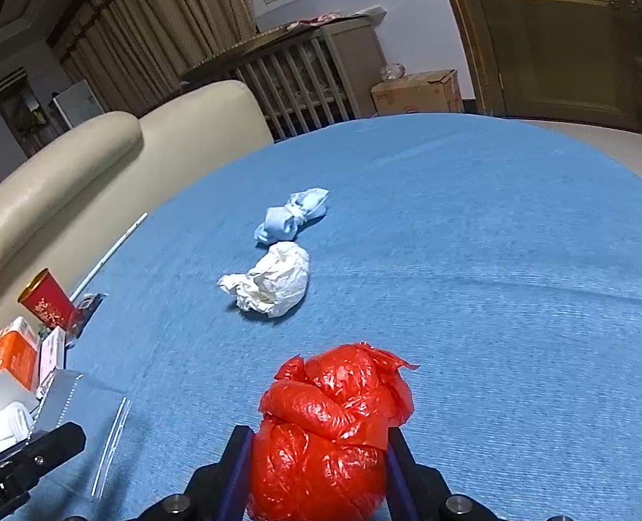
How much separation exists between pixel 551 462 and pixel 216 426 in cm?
19.7

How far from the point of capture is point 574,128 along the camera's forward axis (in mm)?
1789

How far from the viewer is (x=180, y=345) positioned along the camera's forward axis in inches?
11.47

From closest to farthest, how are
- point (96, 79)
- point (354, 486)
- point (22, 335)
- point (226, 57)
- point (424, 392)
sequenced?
1. point (354, 486)
2. point (424, 392)
3. point (22, 335)
4. point (226, 57)
5. point (96, 79)

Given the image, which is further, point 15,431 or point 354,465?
point 15,431

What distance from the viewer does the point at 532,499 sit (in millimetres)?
114

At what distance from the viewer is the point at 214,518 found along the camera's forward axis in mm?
60

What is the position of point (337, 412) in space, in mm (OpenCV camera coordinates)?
(5, 46, 105)

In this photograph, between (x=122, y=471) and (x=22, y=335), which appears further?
(x=22, y=335)

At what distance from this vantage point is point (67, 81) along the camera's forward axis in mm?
3366

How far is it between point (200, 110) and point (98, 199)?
1.083 feet

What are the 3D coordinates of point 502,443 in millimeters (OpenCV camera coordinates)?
(88, 83, 142)

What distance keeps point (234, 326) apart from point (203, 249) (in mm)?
171

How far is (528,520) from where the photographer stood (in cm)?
10.7

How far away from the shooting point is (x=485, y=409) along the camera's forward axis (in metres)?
0.160

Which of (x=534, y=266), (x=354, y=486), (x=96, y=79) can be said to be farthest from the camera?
(x=96, y=79)

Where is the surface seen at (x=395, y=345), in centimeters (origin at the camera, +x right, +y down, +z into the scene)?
(4.6, 5.1, 21.4)

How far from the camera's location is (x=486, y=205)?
300 millimetres

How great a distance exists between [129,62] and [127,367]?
3.956 m

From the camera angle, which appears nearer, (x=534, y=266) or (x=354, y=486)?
(x=354, y=486)

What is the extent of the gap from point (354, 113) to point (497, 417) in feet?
6.720

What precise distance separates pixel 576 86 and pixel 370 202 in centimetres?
235.3

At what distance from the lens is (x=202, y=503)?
0.065m
